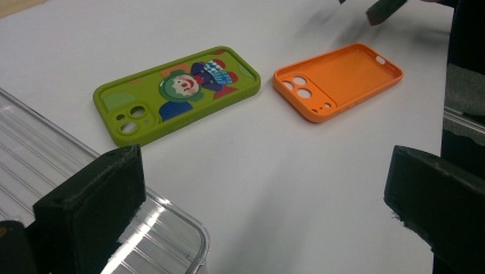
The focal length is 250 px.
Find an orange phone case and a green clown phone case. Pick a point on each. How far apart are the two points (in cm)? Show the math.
Orange phone case: pixel (324, 83), depth ≈ 27.7 cm
Green clown phone case: pixel (153, 101), depth ≈ 22.6 cm
Gap in the image plane ≈ 17.4 cm
Depth gap = 27.7 − 22.6 = 5.1 cm
Straight-line distance = √(gap in the image plane² + depth gap²) = √(17.4² + 5.1²) = 18.1 cm
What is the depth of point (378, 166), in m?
0.221
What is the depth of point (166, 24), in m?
0.322
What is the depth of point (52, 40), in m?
0.282
